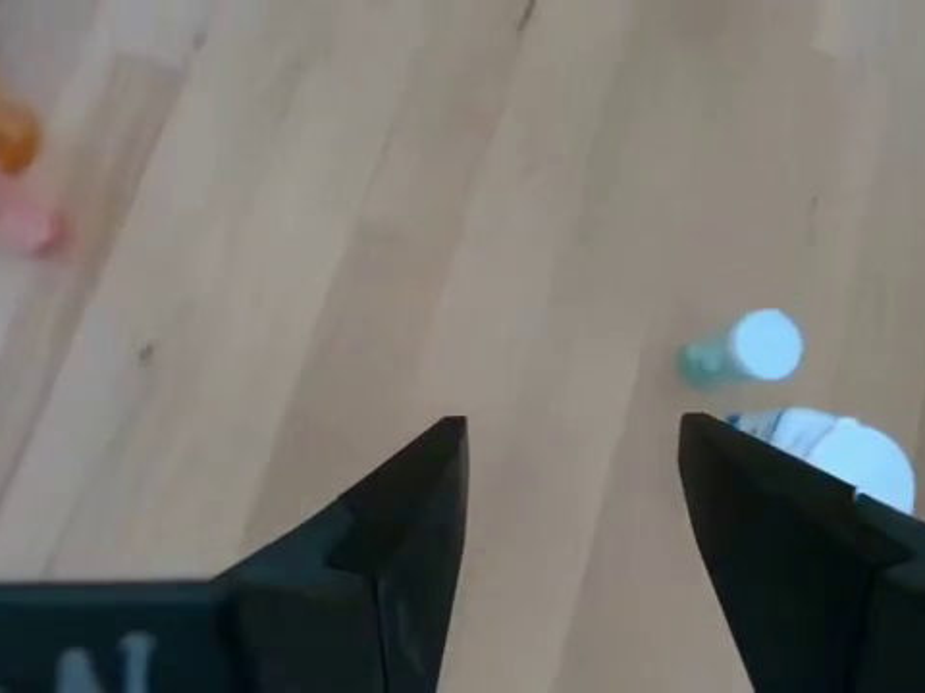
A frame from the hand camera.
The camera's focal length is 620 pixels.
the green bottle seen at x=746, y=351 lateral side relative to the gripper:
right
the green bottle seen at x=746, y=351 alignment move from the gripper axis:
right 2.9 inches and down 1.1 inches
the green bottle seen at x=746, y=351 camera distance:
9.0 inches
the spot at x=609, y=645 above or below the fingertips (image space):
below
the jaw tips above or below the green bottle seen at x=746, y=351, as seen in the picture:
below
